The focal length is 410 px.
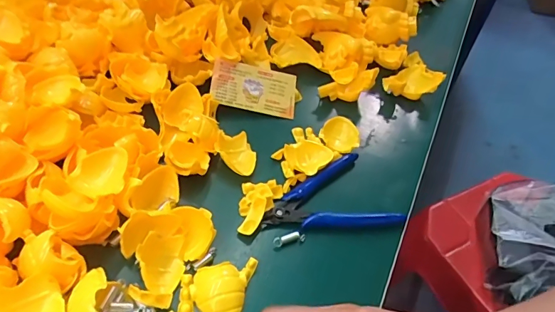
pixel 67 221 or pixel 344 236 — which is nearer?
pixel 67 221

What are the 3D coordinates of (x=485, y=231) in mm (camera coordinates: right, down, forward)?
(321, 117, 636)

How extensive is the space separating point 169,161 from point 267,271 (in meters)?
0.121

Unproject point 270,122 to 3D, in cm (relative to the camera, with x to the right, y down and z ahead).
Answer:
(-0.7, -3.4, 42.5)

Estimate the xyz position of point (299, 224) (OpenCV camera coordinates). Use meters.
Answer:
(0.018, 0.056, 0.340)

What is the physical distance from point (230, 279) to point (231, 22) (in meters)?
0.298

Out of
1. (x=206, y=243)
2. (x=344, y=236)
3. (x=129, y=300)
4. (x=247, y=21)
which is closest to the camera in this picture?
(x=129, y=300)

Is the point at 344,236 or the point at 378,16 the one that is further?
the point at 378,16

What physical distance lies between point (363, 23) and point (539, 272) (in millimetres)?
414

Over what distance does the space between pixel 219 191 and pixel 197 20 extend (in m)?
0.194

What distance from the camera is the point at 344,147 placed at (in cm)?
40.0

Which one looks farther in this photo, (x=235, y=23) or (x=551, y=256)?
(x=551, y=256)

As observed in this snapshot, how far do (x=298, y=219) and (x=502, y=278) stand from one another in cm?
40.1

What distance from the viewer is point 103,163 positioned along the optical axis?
314 millimetres

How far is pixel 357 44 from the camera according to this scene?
483 mm

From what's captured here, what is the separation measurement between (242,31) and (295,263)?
0.276 metres

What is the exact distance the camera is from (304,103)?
0.456 metres

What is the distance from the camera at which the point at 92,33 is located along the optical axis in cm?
39.8

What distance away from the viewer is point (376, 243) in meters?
0.354

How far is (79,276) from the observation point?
0.274 metres

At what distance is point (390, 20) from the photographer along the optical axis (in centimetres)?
51.0

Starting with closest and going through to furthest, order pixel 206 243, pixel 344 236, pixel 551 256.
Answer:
pixel 206 243
pixel 344 236
pixel 551 256

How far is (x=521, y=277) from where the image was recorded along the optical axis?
567 mm
